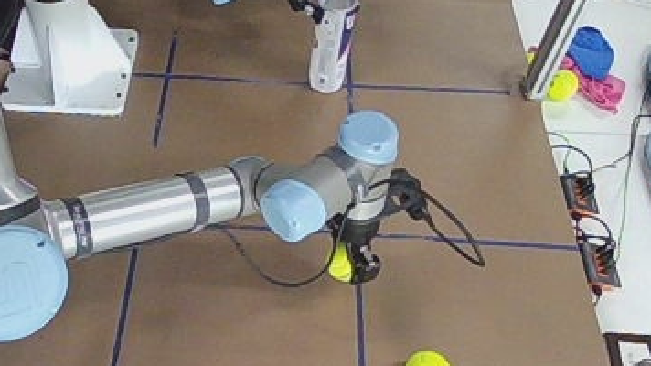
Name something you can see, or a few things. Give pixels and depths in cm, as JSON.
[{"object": "blue cloth", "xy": [589, 48], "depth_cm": 168.1}, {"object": "yellow ball on desk", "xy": [564, 86], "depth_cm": 155.0}]
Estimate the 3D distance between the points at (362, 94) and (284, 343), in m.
0.625
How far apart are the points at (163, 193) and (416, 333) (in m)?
0.515
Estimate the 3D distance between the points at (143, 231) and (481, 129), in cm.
86.0
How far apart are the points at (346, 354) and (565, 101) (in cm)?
91.9
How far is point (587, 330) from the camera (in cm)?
112.5
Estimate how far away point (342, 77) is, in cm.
142.0
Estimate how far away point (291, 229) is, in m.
0.834
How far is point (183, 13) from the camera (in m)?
1.619
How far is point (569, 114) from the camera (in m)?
1.570
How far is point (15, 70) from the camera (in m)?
1.468
